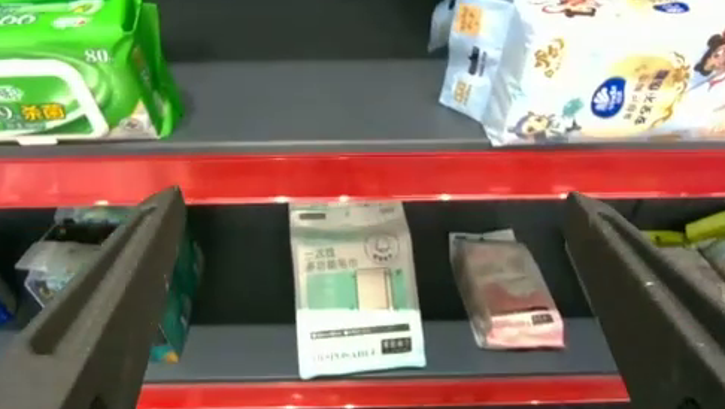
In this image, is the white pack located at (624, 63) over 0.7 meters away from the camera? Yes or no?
no
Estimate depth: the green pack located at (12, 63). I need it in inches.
about 12.3 inches
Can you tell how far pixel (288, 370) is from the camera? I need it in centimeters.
about 65.0 centimeters
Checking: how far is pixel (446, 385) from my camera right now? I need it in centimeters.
about 66.4 centimeters
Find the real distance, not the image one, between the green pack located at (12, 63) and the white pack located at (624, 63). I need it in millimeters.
about 413 millimeters
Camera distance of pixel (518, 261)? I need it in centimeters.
about 77.3 centimeters
